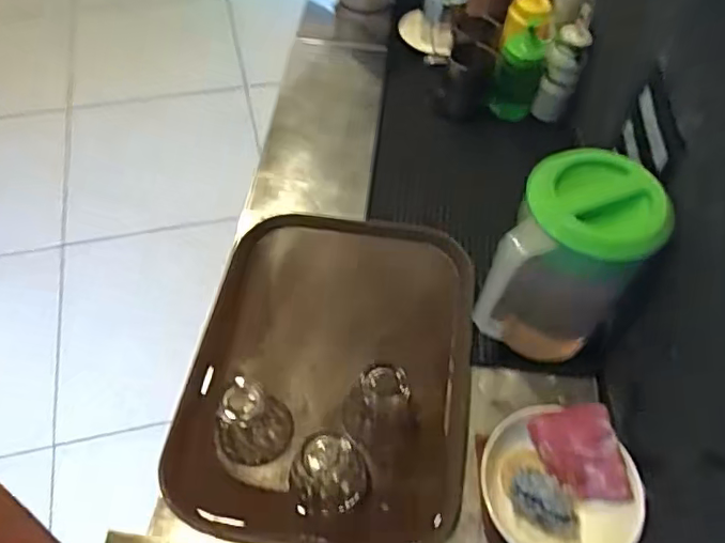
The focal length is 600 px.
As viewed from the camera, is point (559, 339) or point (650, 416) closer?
point (650, 416)

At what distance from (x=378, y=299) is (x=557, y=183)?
0.309 m

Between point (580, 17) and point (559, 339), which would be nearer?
point (559, 339)

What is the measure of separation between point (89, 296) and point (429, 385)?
4.801 ft

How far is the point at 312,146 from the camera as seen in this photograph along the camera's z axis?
0.950m

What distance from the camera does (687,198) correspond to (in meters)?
0.563

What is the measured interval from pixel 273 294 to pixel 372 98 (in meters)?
0.395

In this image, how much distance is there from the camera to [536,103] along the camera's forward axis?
0.920m

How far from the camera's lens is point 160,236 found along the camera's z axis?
6.010 feet

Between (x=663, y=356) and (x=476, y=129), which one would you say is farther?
(x=476, y=129)

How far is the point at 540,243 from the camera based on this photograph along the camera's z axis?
0.539 meters

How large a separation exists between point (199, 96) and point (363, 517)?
200.1 centimetres

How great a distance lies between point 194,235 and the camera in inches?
72.14

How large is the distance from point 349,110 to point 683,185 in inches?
23.26

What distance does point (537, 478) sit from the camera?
553 millimetres

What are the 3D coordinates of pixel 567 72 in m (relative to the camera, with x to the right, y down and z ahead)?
(0.298, -0.290, 0.872)

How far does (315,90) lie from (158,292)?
3.588 ft

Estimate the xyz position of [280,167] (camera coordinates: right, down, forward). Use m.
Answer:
(-0.121, -0.154, 0.886)

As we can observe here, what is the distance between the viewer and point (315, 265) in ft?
2.668

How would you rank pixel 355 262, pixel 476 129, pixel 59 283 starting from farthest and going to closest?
pixel 59 283, pixel 476 129, pixel 355 262

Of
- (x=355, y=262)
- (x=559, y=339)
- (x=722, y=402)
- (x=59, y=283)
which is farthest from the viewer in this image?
(x=59, y=283)

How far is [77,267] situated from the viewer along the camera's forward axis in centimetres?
186.0

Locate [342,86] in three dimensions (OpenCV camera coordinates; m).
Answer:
(-0.034, -0.322, 1.040)
